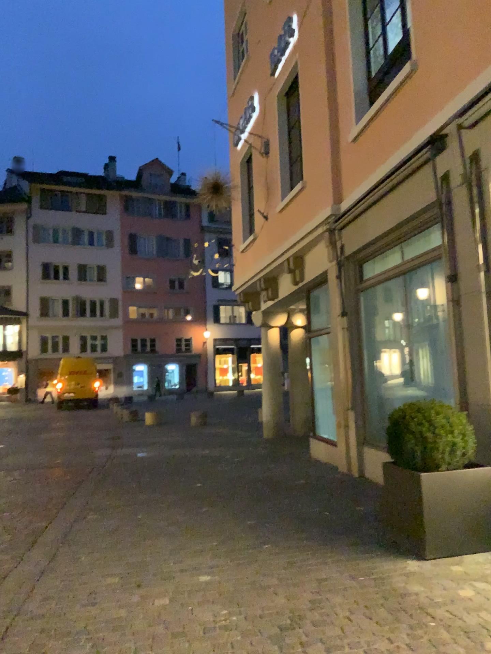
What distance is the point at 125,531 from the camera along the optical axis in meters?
4.82

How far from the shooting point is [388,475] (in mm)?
4203

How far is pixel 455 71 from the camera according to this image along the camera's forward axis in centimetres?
444

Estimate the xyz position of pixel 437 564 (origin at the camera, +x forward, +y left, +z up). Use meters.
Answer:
(3.58, -1.27, -1.61)

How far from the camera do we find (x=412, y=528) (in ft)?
12.7

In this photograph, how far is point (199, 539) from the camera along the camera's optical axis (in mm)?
4492

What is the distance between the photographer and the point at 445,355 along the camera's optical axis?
4.78 metres

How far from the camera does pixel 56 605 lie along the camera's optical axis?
3322mm

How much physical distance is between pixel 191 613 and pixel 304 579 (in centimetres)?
79

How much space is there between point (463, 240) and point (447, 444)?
171 centimetres

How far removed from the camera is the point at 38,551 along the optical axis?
4348mm

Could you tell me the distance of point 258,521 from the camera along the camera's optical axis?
493 cm

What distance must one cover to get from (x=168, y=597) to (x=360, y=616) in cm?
115

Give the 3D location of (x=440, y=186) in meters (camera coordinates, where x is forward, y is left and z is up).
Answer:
(4.69, -1.68, 1.15)

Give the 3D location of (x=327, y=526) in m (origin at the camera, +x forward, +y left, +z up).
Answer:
(4.63, -0.70, -1.75)

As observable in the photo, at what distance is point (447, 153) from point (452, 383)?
6.38 feet
